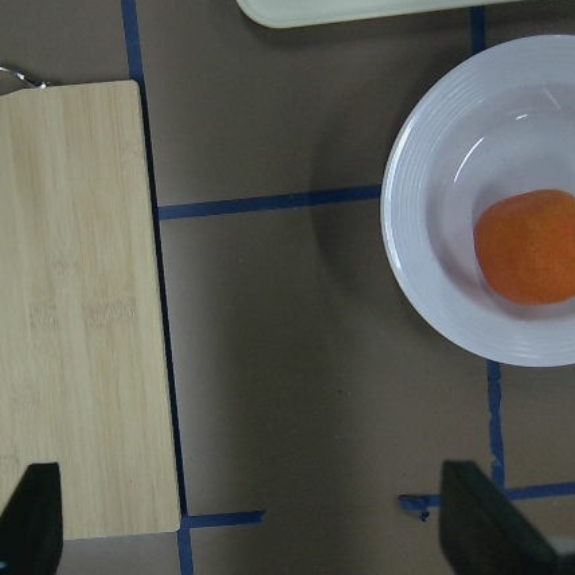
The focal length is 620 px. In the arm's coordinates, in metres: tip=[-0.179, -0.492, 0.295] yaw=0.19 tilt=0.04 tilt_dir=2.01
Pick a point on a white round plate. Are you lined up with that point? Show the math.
White round plate: at (525, 117)
Going straight down, the gripper lands at: (221, 301)
Offset right in the picture ~ 0.211 m
Offset up in the picture ~ 0.127 m
Picture right, in the arm's axes = (cos(yaw), sin(yaw)) = (cos(0.19), sin(0.19)) = (0.982, 0.189)
Picture up, in the arm's axes = (-sin(yaw), cos(yaw)) = (-0.189, 0.982)
Move = offset right * picture right + offset up * picture up = 0.211 * (0.982, 0.189) + 0.127 * (-0.189, 0.982) = (0.183, 0.165) m
Target = tip + move = (-0.179, -0.492) + (0.183, 0.165) = (0.004, -0.327) m
Distance to move = sqrt(0.183**2 + 0.165**2) = 0.246 m
Lined up (within 0.02 m)? 0.246 >= 0.02, so no
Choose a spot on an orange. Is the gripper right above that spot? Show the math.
Orange: at (538, 242)
Going straight down, the gripper lands at: (221, 301)
Offset right in the picture ~ 0.195 m
Offset up in the picture ~ 0.044 m
Picture right, in the arm's axes = (cos(yaw), sin(yaw)) = (cos(0.19), sin(0.19)) = (0.982, 0.189)
Picture up, in the arm's axes = (-sin(yaw), cos(yaw)) = (-0.189, 0.982)
Move = offset right * picture right + offset up * picture up = 0.195 * (0.982, 0.189) + 0.044 * (-0.189, 0.982) = (0.183, 0.080) m
Target = tip + move = (-0.179, -0.492) + (0.183, 0.080) = (0.004, -0.412) m
Distance to move = sqrt(0.183**2 + 0.080**2) = 0.200 m
Lined up (within 0.02 m)? 0.200 >= 0.02, so no
